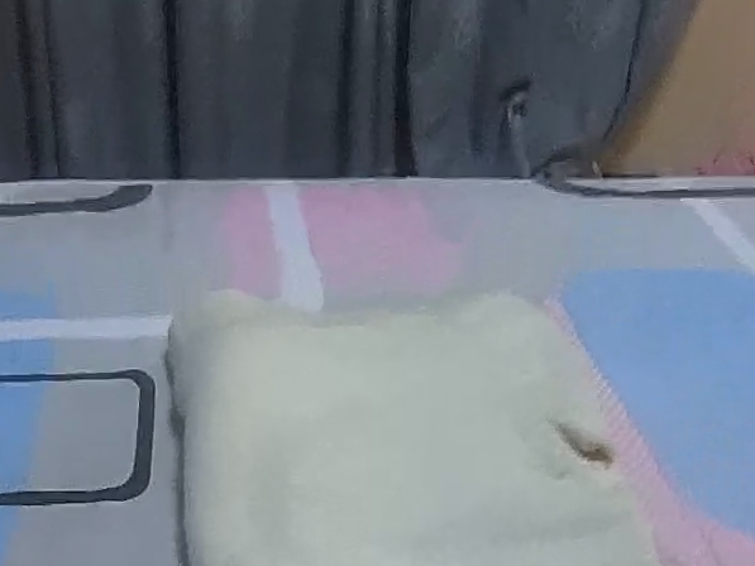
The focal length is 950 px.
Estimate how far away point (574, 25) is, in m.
1.378
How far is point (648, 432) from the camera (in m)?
0.448
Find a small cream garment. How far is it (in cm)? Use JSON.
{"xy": [423, 565], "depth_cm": 34.5}
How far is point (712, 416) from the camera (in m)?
0.459
